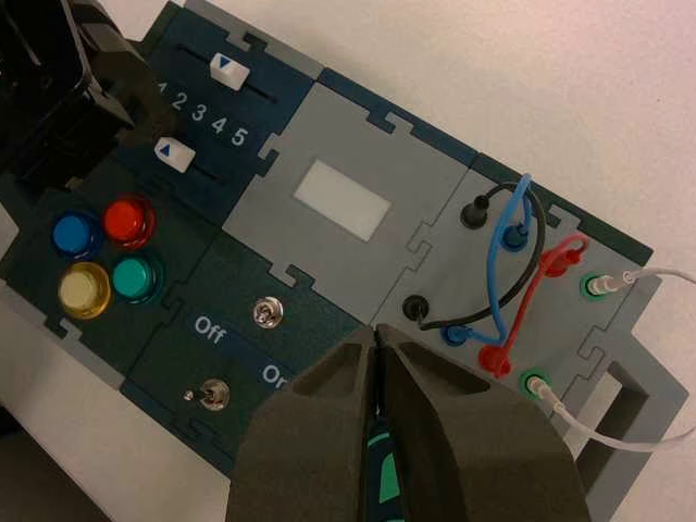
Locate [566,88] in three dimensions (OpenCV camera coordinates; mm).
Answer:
(154, -122, 326)

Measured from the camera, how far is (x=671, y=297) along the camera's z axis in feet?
0.990

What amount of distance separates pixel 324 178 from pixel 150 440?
0.242 meters

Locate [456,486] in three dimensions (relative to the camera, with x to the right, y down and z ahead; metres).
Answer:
(0.016, 0.034, 0.070)

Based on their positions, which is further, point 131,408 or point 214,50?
point 131,408

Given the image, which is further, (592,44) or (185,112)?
(592,44)

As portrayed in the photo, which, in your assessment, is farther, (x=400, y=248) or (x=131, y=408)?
(x=131, y=408)

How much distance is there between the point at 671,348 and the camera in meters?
0.299

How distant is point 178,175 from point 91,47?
96 millimetres

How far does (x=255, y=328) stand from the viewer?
25.1 centimetres

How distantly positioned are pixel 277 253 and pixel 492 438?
0.630 ft

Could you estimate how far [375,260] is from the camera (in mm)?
245

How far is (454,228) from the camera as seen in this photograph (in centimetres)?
24.1

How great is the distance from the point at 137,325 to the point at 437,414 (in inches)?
8.86

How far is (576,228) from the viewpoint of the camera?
232mm

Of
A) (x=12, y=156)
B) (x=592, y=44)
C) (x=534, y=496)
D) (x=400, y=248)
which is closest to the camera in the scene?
(x=534, y=496)

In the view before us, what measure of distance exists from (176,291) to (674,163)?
331 mm

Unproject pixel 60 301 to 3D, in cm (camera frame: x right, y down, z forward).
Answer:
(-16.4, 2.3, 26.1)

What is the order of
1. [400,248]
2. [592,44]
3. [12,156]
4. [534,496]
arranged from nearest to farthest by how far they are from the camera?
[534,496], [12,156], [400,248], [592,44]

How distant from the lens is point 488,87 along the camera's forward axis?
0.334 m

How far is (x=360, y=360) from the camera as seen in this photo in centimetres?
10.9

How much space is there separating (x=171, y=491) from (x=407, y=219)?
0.267 meters

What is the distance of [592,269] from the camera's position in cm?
22.9
